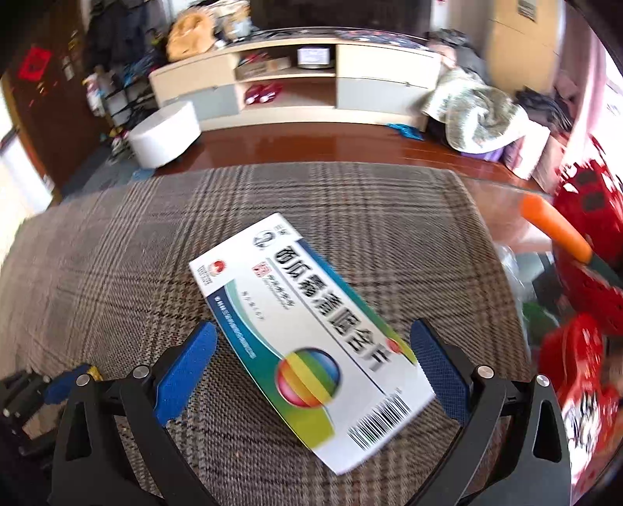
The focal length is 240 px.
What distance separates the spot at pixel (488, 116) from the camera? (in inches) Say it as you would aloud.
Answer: thirty-two inches
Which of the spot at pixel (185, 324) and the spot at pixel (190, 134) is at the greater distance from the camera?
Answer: the spot at pixel (190, 134)
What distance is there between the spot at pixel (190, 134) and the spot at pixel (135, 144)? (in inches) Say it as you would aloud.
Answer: eleven inches
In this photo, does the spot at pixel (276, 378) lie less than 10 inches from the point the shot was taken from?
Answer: yes
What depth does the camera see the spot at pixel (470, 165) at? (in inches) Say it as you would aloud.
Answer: thirty-seven inches
